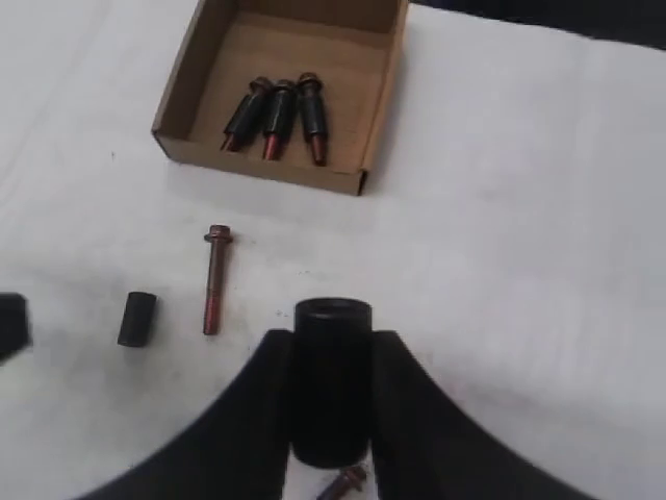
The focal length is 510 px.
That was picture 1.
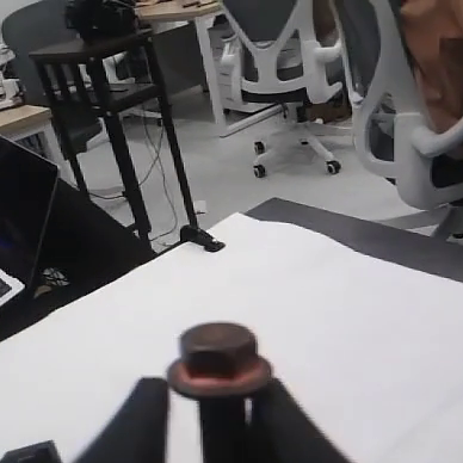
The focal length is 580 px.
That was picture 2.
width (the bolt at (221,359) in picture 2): 0.6 in
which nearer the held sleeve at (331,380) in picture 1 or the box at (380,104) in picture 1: the held sleeve
